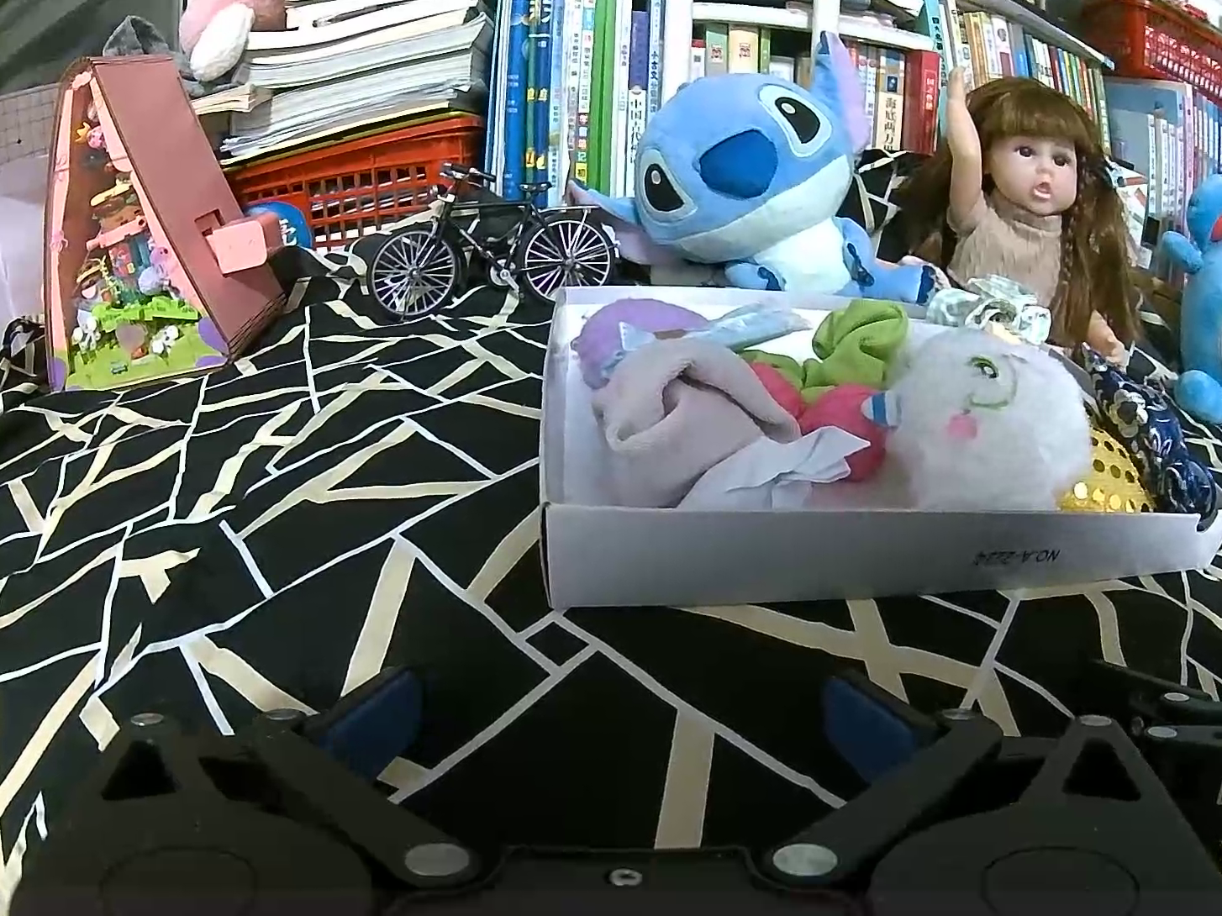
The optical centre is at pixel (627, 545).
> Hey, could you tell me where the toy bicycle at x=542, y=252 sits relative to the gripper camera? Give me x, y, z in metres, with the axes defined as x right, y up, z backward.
(-0.059, 0.198, -0.422)
